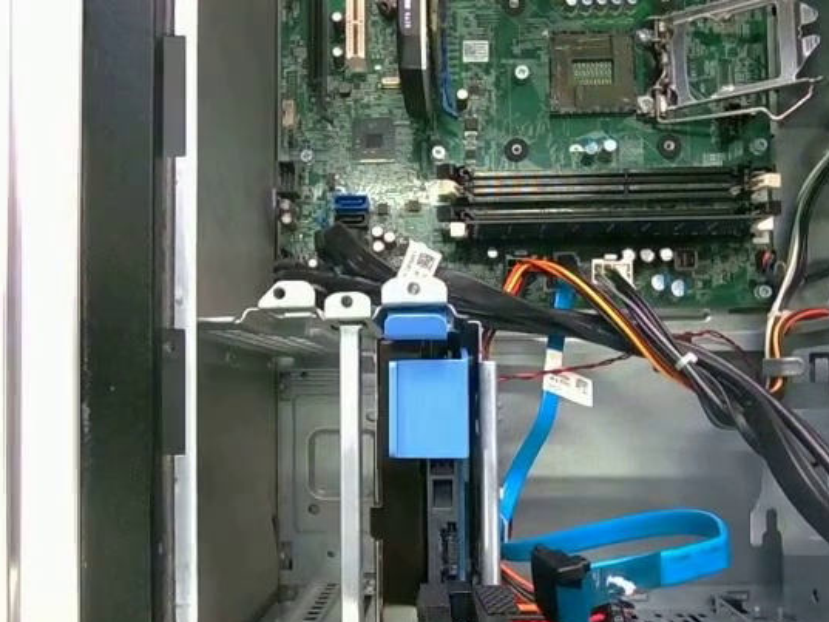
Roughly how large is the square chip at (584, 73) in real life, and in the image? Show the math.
True size ~ 4.0 cm
Endpoints: (551, 73), (633, 73)
Apparent size = 633 - 551 = 82 px
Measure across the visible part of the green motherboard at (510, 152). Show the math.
True size ~ 24.3 cm
Endpoints: (281, 150), (772, 155)
Apparent size = sqrt((772 - 281)**2 + (155 - 150)**2) = 491 px
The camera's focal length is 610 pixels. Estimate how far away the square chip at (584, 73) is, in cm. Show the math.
Depth = focal length * true size / apparent size = 610 * 4.0 / 82 = 29.8 cm
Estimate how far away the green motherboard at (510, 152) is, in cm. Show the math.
Depth = focal length * true size / apparent size = 610 * 24.3 / 491 = 30.2 cm
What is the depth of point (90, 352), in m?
0.149
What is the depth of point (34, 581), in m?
0.326
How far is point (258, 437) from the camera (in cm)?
28.1
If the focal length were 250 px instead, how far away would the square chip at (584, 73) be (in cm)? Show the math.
Depth = focal length * true size / apparent size = 250 * 4.0 / 82 = 12.2 cm
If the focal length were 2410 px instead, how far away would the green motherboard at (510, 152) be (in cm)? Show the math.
Depth = focal length * true size / apparent size = 2410 * 24.3 / 491 = 119.3 cm
